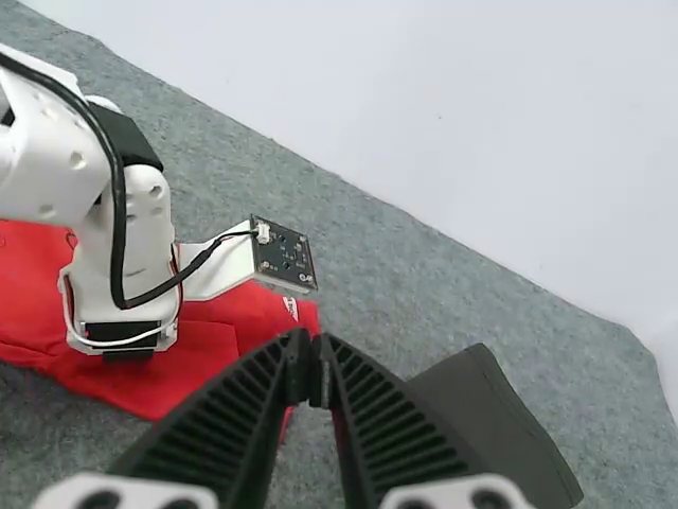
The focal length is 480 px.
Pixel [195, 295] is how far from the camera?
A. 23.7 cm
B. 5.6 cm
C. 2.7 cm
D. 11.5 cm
A.
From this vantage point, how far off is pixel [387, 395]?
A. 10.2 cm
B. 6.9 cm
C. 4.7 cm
A.
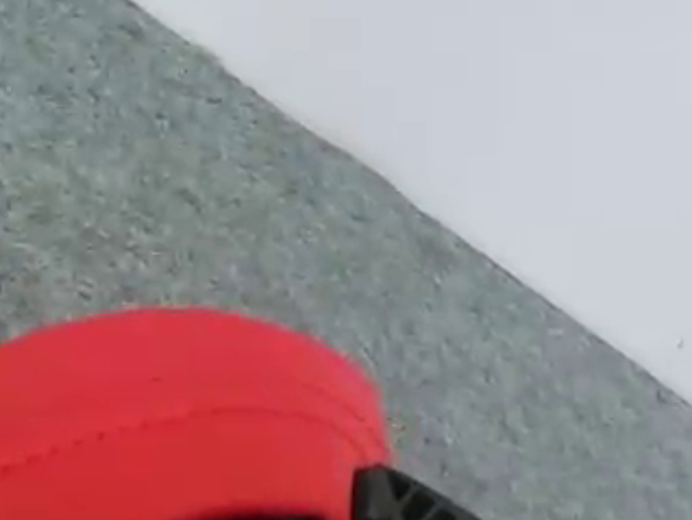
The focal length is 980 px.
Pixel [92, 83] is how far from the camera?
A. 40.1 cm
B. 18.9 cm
A.
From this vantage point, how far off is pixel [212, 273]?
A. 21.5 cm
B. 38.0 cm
B.
